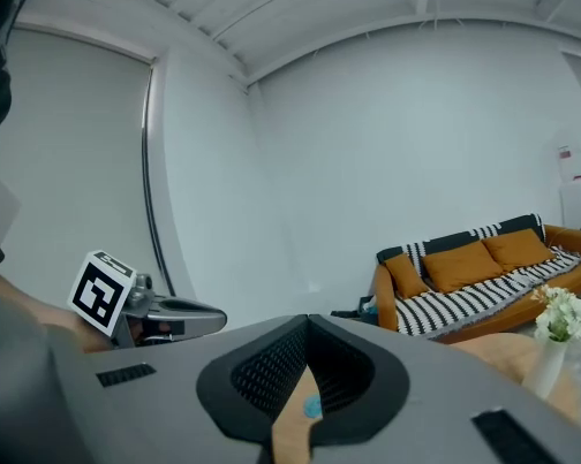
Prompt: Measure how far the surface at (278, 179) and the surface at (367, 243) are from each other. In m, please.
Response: 1.05 m or so.

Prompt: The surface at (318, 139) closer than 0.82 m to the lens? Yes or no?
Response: no

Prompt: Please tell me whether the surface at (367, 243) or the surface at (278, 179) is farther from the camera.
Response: That would be the surface at (278, 179).

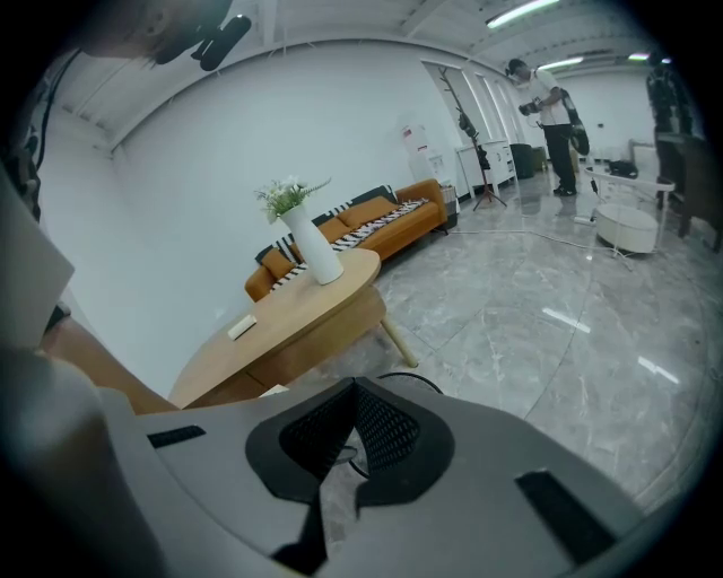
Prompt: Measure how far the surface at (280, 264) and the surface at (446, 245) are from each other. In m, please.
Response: 1.41 m or so.

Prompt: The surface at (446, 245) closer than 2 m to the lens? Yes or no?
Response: yes

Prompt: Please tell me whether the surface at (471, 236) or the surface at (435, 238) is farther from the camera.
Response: That would be the surface at (435, 238).

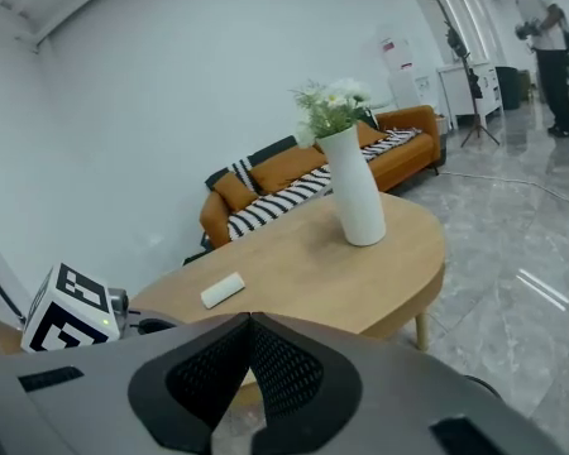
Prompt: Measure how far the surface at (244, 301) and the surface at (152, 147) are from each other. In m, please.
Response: 1.49 m or so.

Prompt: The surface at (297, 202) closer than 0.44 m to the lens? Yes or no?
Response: no

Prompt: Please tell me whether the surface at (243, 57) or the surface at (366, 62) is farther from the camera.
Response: That would be the surface at (366, 62).

